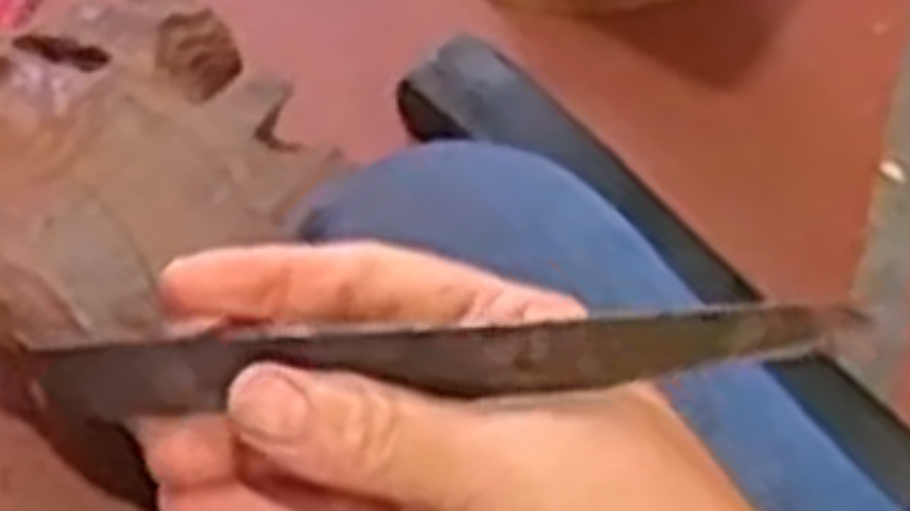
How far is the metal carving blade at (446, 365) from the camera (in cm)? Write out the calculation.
Edge pixels: (37, 385), (841, 330)
Real span ≈ 16.1 cm
Span in the image = √((841 - 37)² + (385 - 330)²) = 806 px
Focal length ≈ 1990 px
Distance = focal length × real span / span in the image = 1990 × 16.1 / 806 = 39.8 cm
